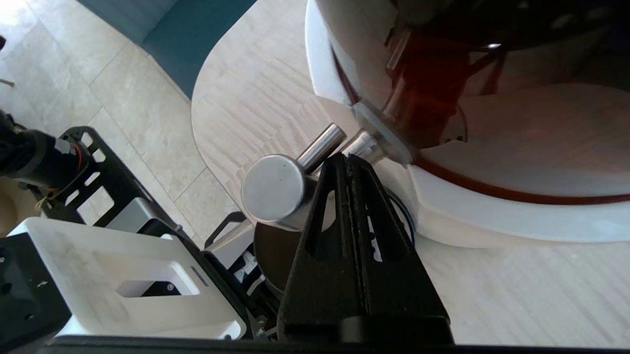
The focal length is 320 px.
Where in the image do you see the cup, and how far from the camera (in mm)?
[276,251], 223 mm

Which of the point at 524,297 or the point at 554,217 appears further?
the point at 524,297

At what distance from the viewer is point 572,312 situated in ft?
0.944

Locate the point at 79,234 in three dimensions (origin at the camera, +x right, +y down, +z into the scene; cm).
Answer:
(-24.0, 5.7, 32.0)

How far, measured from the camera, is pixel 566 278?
0.294 metres

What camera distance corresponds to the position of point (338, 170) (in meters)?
0.109

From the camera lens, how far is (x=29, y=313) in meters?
0.226

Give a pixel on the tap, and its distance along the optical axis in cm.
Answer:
(273, 190), 10.3 cm

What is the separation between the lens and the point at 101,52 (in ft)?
5.880

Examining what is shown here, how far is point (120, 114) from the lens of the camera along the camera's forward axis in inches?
64.76

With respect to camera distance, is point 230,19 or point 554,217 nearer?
point 554,217

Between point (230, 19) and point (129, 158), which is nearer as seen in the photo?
point (230, 19)

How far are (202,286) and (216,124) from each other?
231mm

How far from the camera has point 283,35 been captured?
17.66 inches

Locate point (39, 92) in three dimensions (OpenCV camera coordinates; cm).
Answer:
(-167.7, -52.1, 190.6)

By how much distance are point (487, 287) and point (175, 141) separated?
146.5cm

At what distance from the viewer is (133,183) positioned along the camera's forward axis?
548mm

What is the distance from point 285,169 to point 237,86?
1.271 feet

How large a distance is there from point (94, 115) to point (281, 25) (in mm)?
1711
